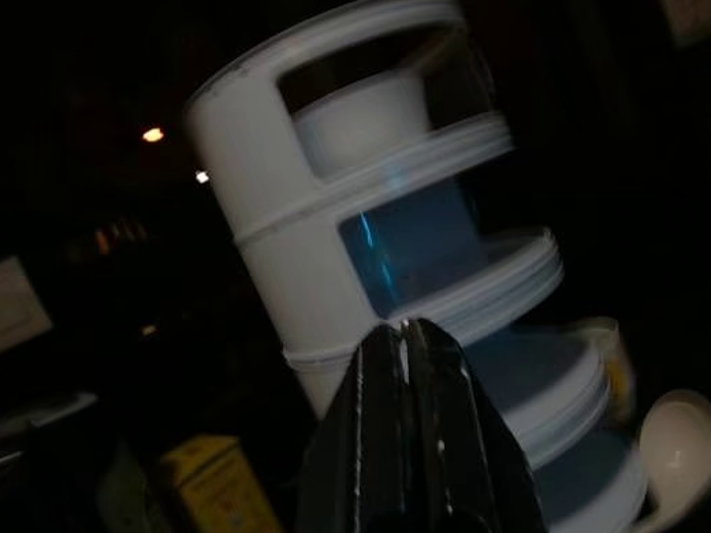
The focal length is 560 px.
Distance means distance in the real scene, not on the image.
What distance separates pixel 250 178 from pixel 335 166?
62 millimetres

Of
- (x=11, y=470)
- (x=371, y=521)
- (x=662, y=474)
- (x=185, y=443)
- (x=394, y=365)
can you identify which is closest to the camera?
(x=371, y=521)

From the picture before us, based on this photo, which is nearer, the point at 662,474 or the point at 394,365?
the point at 394,365

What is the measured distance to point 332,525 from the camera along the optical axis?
0.065 meters

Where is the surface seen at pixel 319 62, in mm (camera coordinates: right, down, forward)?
(-26, -146, 398)

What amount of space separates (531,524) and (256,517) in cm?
51.8

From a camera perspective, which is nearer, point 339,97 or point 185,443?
point 339,97

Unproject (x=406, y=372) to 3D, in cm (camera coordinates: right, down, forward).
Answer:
(0.8, 1.6, 8.7)

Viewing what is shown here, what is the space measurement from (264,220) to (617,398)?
38.2 centimetres

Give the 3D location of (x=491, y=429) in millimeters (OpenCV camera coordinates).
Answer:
(19, 22, 76)

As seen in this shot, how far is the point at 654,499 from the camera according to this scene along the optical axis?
427 mm

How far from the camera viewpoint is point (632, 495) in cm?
44.3

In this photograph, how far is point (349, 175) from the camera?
390 mm

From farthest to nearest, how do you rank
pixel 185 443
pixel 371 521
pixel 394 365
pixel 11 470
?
pixel 185 443 → pixel 11 470 → pixel 394 365 → pixel 371 521

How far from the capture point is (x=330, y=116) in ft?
1.306

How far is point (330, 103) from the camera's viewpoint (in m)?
0.395

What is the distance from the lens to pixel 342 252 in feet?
1.262

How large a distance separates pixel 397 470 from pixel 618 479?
48.2 cm

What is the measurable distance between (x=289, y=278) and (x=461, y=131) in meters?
0.168

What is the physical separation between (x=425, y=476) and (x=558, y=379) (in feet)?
1.394

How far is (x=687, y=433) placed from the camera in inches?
16.86

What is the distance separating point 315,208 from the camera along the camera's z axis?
15.33 inches

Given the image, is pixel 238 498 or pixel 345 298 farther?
pixel 238 498
